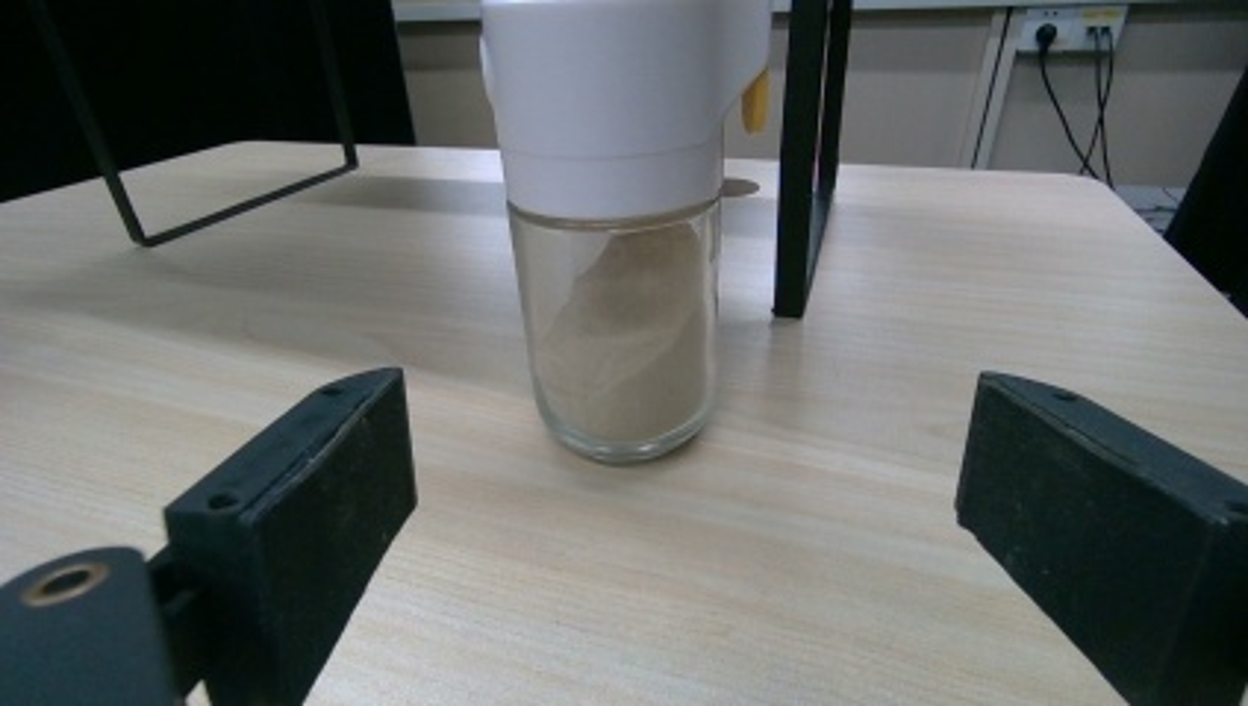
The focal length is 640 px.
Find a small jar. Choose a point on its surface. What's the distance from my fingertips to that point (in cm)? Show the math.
Where the fingertips would meet: at (673, 390), depth ≈ 11.2 cm
Small jar: at (616, 275), depth ≈ 20.6 cm
Forward = object depth − fingertip depth = 20.6 − 11.2 = 9.4 cm
Right of the fingertips ≈ -1.1 cm
Down from the fingertips ≈ -3.1 cm
Distance = √(forward² + right² + down²) = √(9.4² + (-1.1)² + (-3.1)²) = 10.0 cm
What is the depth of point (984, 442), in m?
0.091
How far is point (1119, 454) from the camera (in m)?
0.071
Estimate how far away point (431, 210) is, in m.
0.538
